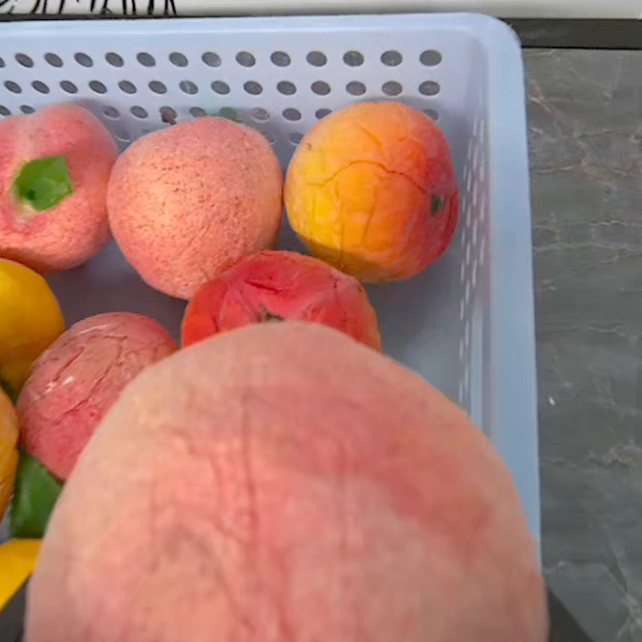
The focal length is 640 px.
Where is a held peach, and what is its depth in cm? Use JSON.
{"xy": [282, 553], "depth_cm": 6.4}
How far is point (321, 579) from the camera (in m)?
0.063
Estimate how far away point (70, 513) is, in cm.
7.2
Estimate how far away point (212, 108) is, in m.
0.289
